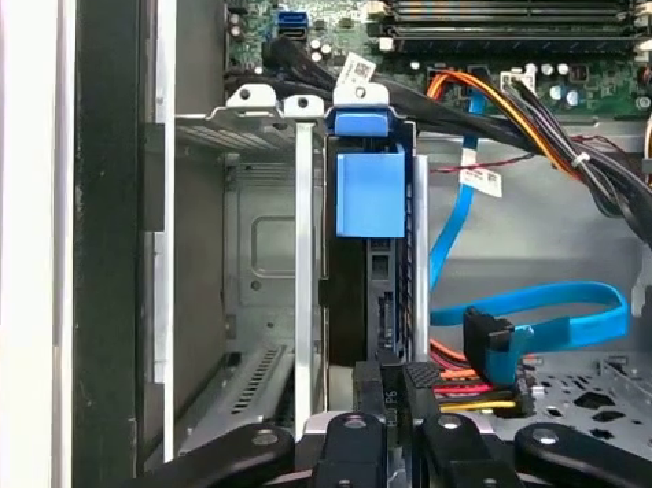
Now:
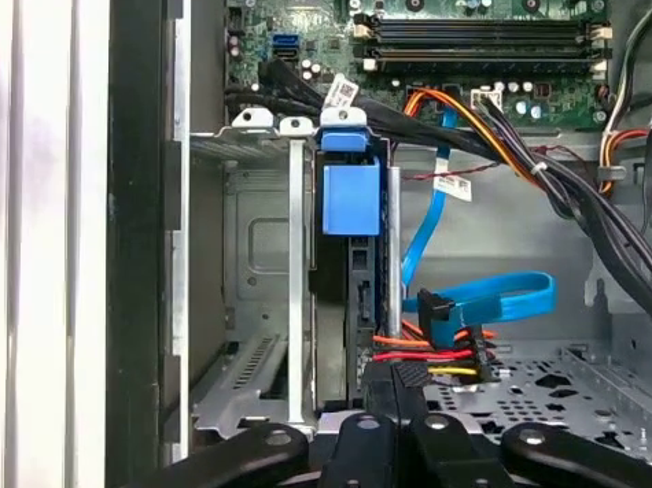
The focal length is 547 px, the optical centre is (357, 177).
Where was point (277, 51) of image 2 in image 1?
[283, 30]
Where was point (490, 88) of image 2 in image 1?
[522, 70]
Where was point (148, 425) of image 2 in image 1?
[125, 469]
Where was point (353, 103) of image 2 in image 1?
[371, 81]
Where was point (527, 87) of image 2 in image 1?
[562, 69]
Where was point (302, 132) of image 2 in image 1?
[311, 113]
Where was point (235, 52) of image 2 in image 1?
[236, 32]
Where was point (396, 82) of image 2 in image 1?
[415, 65]
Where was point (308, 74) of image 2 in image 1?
[317, 56]
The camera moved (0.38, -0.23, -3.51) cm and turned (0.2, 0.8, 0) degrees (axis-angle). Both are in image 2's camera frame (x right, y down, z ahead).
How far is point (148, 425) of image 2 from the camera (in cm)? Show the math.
Match in image 1: (125, 469)
Lens distortion: small
With the camera's turn undone = (125, 469) rotated by (-0.2, -0.8, 0) degrees = (115, 473)
Parallax in y = 473 - 425 = 48 px
Pixels from centre = 473 - 177 = 296 px
Depth = (focal length · move down - pixels from centre · move ahead) / parallax = (547 · (-0.23) - 296 · (-3.51)) / 48 = (-125.81 - (-1038.96)) / 48 = 913.15 / 48 = 19.0 cm
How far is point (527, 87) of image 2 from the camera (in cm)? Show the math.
Match in image 1: (562, 69)
Lens distortion: small
With the camera's turn undone = (562, 69) rotated by (-0.2, -0.8, 0) degrees = (553, 72)
Parallax in x = 553 - 527 = 26 px
Pixels from centre = 553 - 357 = 196 px
Depth = (focal length · move right - pixels from centre · move ahead) / parallax = (547 · 0.38 - 196 · (-3.51)) / 26 = (207.86 - (-687.96)) / 26 = 895.82 / 26 = 34.5 cm
